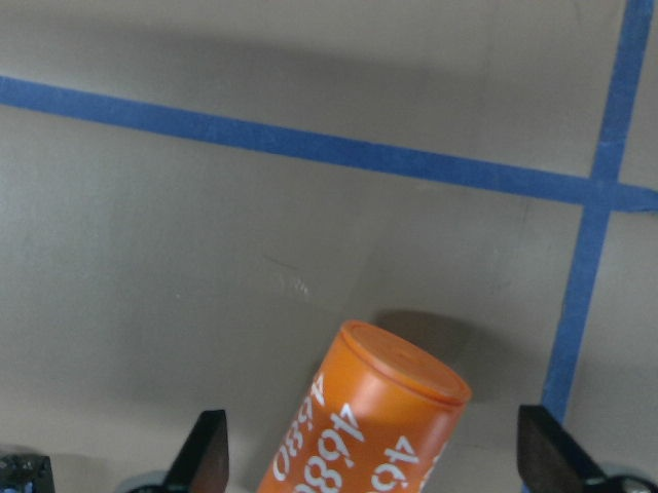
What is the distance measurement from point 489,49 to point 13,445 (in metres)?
0.24

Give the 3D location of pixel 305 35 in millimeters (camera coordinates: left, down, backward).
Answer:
(10, -77, -174)

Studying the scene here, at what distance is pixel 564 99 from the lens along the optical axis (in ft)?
0.56

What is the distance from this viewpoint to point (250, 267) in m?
0.19

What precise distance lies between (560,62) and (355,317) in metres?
0.12

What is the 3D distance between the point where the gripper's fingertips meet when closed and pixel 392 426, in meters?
0.02

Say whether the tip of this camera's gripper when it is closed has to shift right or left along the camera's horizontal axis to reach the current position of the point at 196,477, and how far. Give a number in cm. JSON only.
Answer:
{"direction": "left", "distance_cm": 4.5}

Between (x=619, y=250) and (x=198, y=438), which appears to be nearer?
(x=198, y=438)

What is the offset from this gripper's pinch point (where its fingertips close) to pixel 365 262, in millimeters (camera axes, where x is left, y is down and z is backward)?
(-1, -52, -23)

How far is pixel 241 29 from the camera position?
0.574ft

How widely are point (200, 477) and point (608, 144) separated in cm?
17.1

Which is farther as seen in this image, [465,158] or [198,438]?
[465,158]

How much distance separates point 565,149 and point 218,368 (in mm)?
157

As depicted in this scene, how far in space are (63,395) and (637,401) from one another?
22.9 centimetres

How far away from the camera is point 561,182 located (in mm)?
174

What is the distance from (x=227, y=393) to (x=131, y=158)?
0.331 ft

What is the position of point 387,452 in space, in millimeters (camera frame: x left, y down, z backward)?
(-16, 63, -145)

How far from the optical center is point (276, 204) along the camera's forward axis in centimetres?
18.3

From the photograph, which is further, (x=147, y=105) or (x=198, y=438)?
(x=147, y=105)

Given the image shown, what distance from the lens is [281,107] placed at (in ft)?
0.58

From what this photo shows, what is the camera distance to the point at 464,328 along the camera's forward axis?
18.4cm

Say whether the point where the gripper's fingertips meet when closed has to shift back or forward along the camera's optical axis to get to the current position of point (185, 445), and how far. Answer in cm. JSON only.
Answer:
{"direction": "back", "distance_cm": 3.7}

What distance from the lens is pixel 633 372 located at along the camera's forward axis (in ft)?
0.59

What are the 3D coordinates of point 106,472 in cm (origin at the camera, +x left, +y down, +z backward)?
(9.5, 9.5, -19.7)

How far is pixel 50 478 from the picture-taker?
19.0 cm
